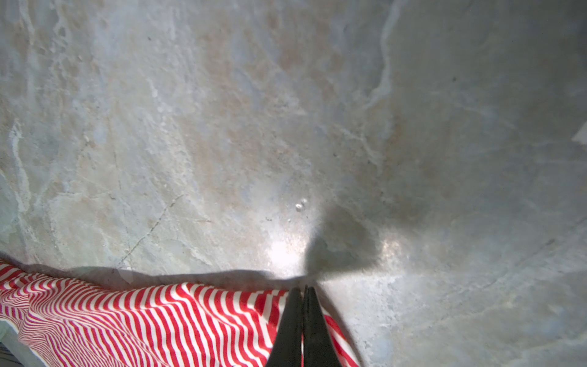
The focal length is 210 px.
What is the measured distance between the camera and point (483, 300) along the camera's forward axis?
8.0 centimetres

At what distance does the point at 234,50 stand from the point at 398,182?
0.237 feet

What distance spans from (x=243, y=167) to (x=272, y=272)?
5.4cm

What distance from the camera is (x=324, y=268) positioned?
0.318 feet

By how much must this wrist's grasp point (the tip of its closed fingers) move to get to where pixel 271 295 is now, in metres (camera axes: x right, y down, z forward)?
(-0.015, 0.007, 0.017)

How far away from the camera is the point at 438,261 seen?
79mm

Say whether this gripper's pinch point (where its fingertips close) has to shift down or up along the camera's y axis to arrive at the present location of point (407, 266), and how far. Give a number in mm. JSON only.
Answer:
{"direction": "up", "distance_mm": 18}

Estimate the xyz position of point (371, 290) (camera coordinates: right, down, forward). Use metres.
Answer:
(0.032, 0.047, 0.094)

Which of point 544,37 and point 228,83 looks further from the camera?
point 228,83

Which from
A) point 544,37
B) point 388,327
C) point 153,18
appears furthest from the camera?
point 388,327

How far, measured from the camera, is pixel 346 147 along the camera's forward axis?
0.241 ft

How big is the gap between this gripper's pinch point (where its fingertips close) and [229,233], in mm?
45

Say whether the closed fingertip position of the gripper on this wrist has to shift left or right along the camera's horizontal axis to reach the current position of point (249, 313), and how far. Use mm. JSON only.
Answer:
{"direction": "left", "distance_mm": 28}

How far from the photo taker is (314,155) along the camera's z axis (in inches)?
3.07

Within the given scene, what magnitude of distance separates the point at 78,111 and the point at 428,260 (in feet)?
0.585

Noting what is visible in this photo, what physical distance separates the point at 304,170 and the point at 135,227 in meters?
0.121

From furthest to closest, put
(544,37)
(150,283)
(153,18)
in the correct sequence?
(150,283), (153,18), (544,37)

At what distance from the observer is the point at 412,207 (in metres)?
0.075

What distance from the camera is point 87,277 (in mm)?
177

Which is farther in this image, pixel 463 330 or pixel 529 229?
pixel 463 330

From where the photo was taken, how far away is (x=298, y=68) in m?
0.069

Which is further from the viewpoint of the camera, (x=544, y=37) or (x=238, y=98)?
(x=238, y=98)

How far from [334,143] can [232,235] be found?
2.72 inches

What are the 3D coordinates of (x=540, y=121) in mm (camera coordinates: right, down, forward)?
(65, -15, 56)

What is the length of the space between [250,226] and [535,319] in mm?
118

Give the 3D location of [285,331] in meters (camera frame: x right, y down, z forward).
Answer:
(-0.005, 0.045, 0.066)

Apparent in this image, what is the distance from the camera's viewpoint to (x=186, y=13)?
0.072 metres
